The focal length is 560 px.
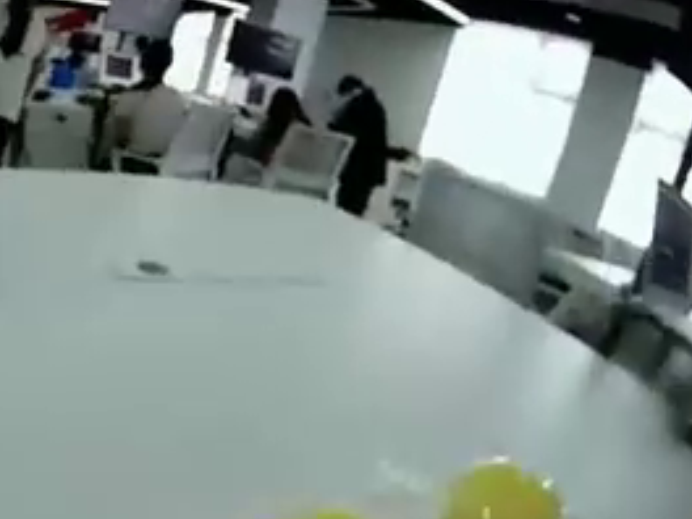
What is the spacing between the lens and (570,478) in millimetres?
451

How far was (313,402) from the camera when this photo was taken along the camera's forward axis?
43.7cm

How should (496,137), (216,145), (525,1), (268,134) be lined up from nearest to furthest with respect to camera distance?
(216,145) → (268,134) → (525,1) → (496,137)

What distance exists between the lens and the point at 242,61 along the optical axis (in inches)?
138.15

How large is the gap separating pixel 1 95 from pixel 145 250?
2016 mm

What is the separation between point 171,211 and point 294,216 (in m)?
0.300

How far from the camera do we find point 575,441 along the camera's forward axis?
53.1cm

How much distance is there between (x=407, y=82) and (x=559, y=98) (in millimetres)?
1678

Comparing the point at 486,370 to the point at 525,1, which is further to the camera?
the point at 525,1

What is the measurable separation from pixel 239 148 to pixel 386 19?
3316mm

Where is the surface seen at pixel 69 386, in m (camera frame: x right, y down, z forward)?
(-0.193, 0.085, 0.347)

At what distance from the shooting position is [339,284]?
2.534ft

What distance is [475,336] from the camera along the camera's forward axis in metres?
0.747

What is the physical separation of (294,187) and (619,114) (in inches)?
120.64

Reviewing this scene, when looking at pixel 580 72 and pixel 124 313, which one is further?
pixel 580 72

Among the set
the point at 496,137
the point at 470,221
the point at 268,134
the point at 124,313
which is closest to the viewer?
the point at 124,313

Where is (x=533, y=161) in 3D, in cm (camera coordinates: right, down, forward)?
(172.1, -94.7, 486.1)

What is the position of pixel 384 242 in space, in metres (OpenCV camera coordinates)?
(0.079, -0.036, 1.148)

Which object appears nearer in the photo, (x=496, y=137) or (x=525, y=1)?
(x=525, y=1)

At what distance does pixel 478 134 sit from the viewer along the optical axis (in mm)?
5220

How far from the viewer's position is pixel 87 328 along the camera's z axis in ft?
1.422

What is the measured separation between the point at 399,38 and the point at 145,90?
12.519 ft

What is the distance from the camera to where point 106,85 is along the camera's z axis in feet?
10.074
